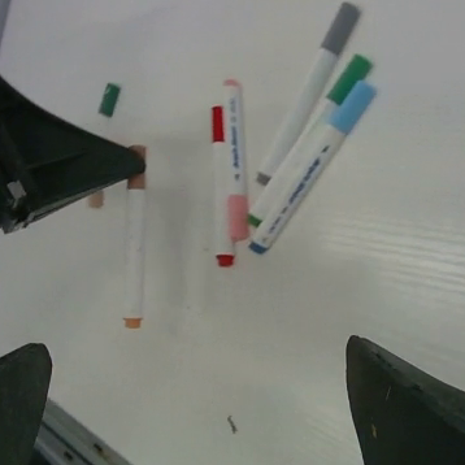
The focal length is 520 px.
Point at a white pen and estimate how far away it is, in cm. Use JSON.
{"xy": [346, 20], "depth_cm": 31.6}
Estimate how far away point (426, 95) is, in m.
0.279
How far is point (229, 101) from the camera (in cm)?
37.4
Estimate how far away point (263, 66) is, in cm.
36.6
